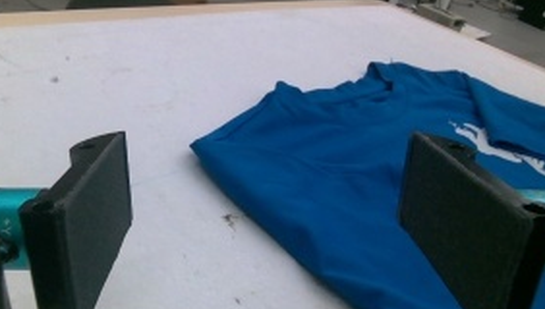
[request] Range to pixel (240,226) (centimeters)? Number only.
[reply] 19.5
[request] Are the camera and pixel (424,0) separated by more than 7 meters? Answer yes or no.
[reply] No
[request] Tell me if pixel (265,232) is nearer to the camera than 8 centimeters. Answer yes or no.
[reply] No
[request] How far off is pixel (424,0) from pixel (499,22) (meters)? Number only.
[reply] 0.685
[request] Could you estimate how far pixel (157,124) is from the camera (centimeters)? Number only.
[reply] 24.5
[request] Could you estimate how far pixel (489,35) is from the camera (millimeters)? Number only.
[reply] 3069
